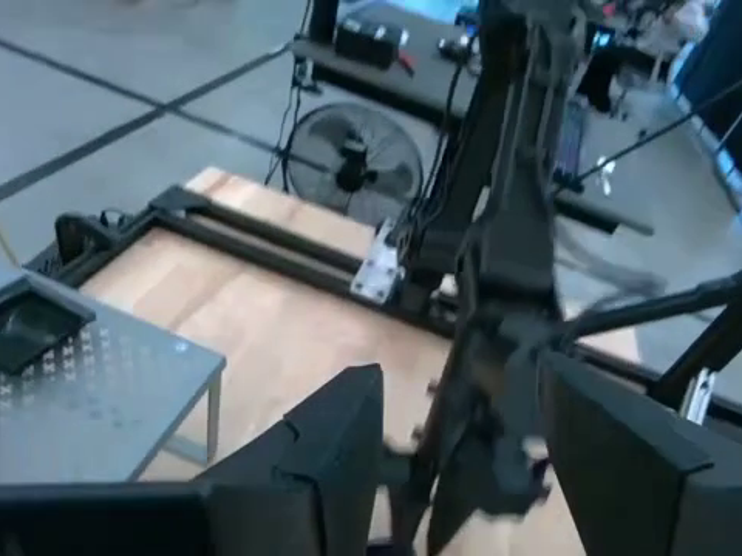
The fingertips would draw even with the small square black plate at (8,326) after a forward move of 198 millimeters.
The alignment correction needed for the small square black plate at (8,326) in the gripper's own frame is 274 millimeters left and 83 millimeters down.
